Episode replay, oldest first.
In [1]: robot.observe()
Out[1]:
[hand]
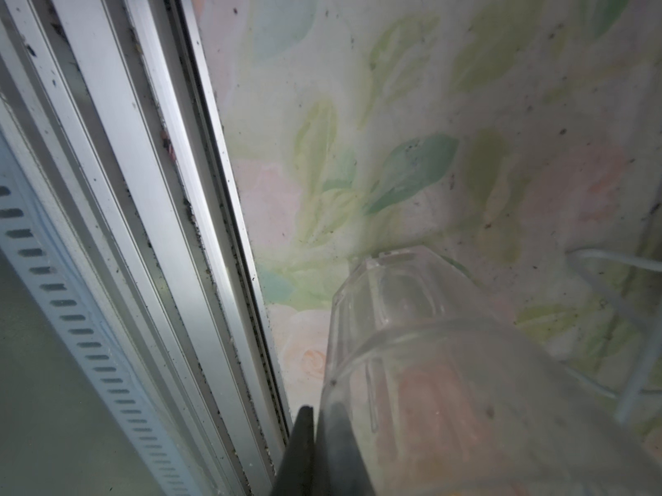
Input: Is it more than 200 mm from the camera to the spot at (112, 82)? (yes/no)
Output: no
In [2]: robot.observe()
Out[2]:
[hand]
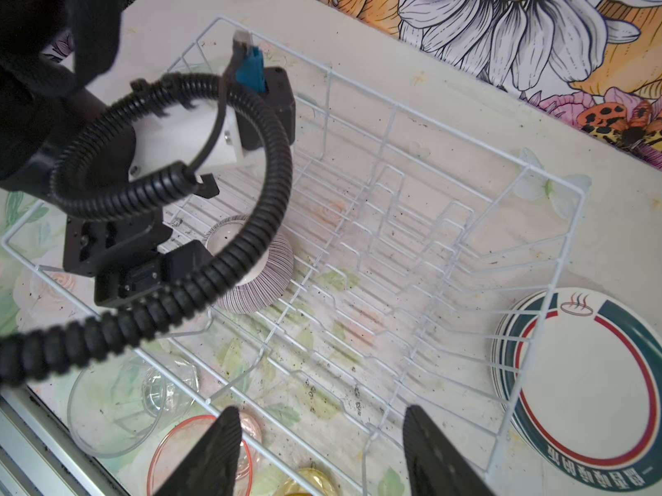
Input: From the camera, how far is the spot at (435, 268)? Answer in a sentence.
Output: The spot at (435, 268) lies at roughly 365 mm from the camera.
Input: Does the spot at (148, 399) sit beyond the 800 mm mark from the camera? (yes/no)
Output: no
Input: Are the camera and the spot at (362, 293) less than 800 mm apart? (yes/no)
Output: yes
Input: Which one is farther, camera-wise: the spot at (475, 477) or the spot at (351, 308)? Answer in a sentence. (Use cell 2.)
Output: When the spot at (475, 477) and the spot at (351, 308) are compared by camera distance, the farther is the spot at (351, 308).
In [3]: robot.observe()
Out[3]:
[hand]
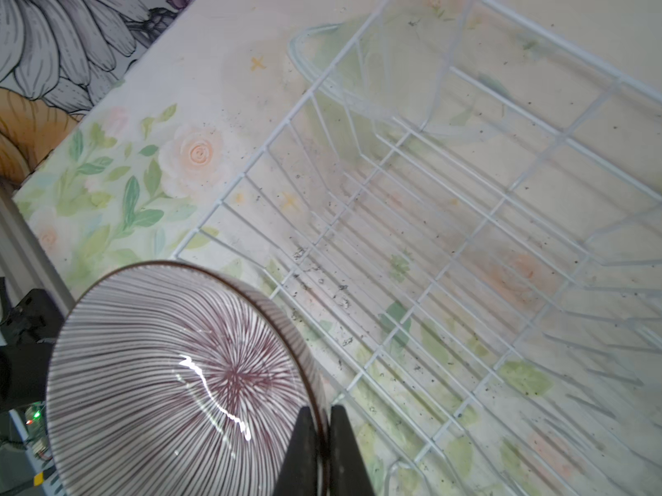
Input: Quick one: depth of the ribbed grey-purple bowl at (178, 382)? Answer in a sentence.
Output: In this image, the depth of the ribbed grey-purple bowl at (178, 382) is roughly 129 mm.
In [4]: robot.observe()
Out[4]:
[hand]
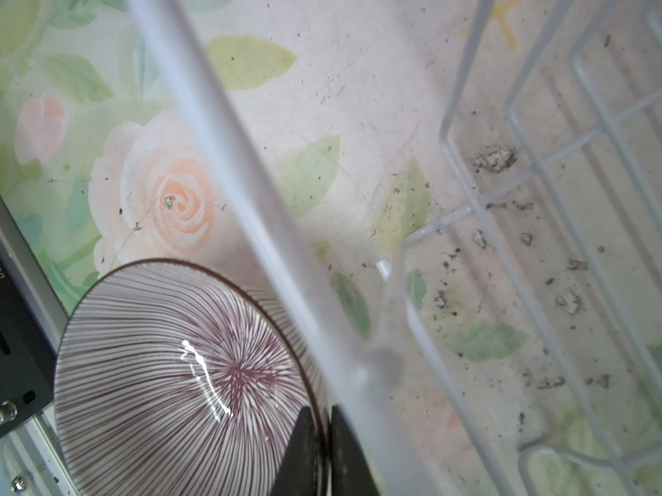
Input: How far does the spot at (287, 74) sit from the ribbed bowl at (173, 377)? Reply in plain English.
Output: Straight-line distance, the ribbed bowl at (173, 377) to the spot at (287, 74): 148 mm.
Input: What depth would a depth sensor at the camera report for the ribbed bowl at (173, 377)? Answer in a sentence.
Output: The ribbed bowl at (173, 377) lies at roughly 127 mm from the camera.
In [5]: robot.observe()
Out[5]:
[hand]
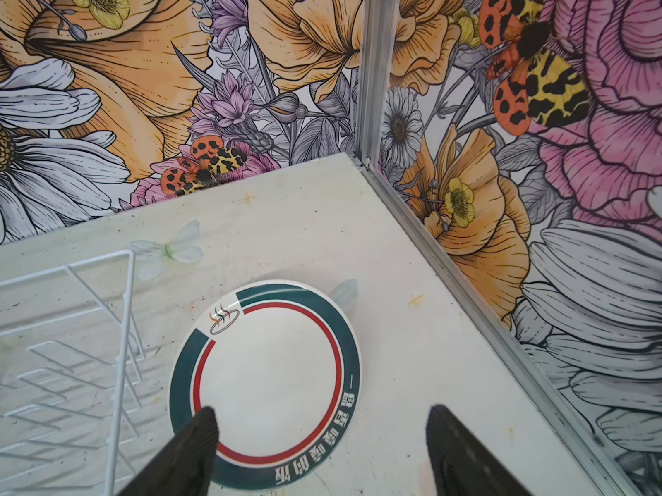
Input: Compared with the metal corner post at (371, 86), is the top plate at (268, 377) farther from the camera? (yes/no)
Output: no
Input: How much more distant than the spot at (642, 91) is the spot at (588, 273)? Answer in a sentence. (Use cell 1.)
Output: The spot at (588, 273) is more remote from the camera than the spot at (642, 91) by 33 mm.
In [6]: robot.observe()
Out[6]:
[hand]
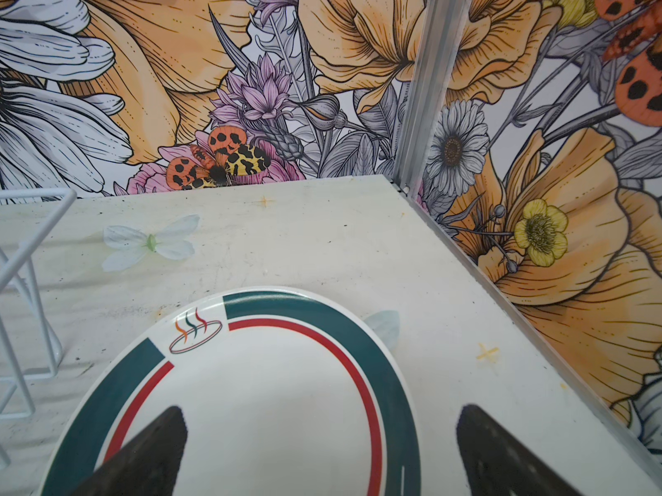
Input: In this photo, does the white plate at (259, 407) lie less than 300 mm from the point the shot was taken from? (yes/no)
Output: yes
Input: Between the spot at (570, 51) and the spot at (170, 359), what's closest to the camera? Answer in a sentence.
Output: Of the spot at (570, 51) and the spot at (170, 359), the shallower in depth is the spot at (170, 359).
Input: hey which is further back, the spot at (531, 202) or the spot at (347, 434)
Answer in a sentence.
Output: Checking the spot at (531, 202) against the spot at (347, 434), the farther from the camera turns out to be the spot at (531, 202).
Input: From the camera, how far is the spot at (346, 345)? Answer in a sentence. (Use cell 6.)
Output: In camera coordinates, the spot at (346, 345) has a depth of 185 mm.
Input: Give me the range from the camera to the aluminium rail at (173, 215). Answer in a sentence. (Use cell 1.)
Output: The estimated depth of the aluminium rail at (173, 215) from the camera is 146 mm.
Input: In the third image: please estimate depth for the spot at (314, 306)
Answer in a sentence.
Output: The spot at (314, 306) has a depth from the camera of 293 mm.
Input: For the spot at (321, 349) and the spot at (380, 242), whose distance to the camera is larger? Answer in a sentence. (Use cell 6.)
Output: Given the spot at (321, 349) and the spot at (380, 242), the farther one from the lens is the spot at (380, 242).
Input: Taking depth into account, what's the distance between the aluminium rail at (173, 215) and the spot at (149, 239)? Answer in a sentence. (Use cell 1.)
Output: The aluminium rail at (173, 215) and the spot at (149, 239) are 21 mm apart.
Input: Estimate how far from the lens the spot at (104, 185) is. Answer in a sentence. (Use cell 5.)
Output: The depth at the spot at (104, 185) is 439 mm.
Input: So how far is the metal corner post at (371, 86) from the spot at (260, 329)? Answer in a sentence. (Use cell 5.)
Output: Taking depth into account, the metal corner post at (371, 86) and the spot at (260, 329) are 410 mm apart.
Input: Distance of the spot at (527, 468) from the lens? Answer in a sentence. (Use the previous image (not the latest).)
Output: The distance from the camera to the spot at (527, 468) is 241 mm.
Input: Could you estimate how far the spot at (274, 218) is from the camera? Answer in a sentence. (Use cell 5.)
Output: Along the camera's viewing axis, the spot at (274, 218) is 436 mm out.
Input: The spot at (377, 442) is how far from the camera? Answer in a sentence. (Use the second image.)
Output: From where the picture was taken, the spot at (377, 442) is about 298 mm away.
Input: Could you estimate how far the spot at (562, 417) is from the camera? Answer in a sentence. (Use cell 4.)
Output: The range from the camera to the spot at (562, 417) is 131 mm.
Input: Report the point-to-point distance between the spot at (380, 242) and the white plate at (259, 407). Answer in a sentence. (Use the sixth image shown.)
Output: A straight line from the spot at (380, 242) to the white plate at (259, 407) would be 219 mm long.
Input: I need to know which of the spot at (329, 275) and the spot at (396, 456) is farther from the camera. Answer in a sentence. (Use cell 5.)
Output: Out of the spot at (329, 275) and the spot at (396, 456), the one further from the camera is the spot at (329, 275).
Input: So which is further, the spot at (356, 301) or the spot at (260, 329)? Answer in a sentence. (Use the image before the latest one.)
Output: Of the spot at (356, 301) and the spot at (260, 329), the more distant from the viewpoint is the spot at (356, 301).
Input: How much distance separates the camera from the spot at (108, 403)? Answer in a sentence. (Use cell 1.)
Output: The spot at (108, 403) appears at a camera distance of 205 mm.
